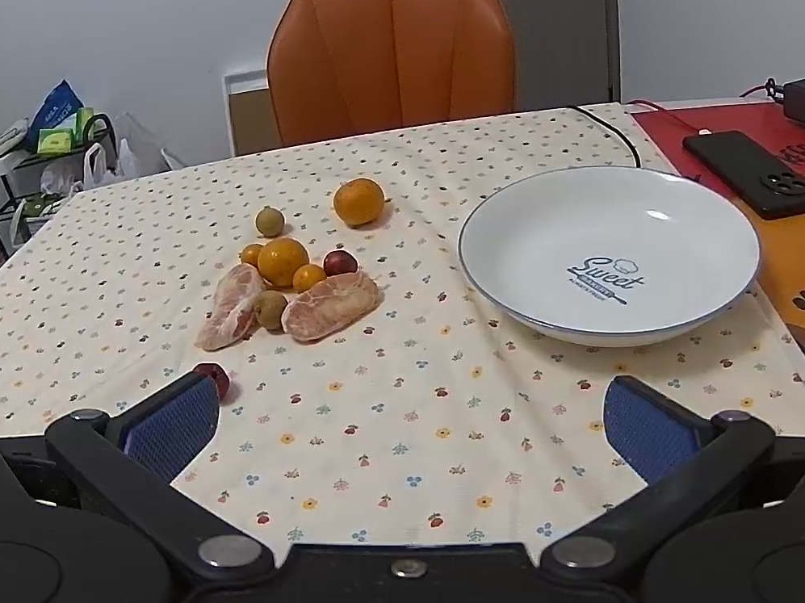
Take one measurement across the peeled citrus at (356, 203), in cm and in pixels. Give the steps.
Actual size ≈ 4.5 cm
Opposite edges: (335, 210), (384, 194)
Size in pixels = √((384 - 335)² + (210 - 194)²) = 52 px
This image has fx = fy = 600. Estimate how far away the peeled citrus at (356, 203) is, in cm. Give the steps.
Depth = focal length · actual size / size in pixels = 600 · 4.5 / 52 = 51.9 cm
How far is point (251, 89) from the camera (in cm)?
198.2
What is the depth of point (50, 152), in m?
1.911
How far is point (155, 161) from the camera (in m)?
1.965
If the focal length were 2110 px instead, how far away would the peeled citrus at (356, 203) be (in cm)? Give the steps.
Depth = focal length · actual size / size in pixels = 2110 · 4.5 / 52 = 182.6 cm
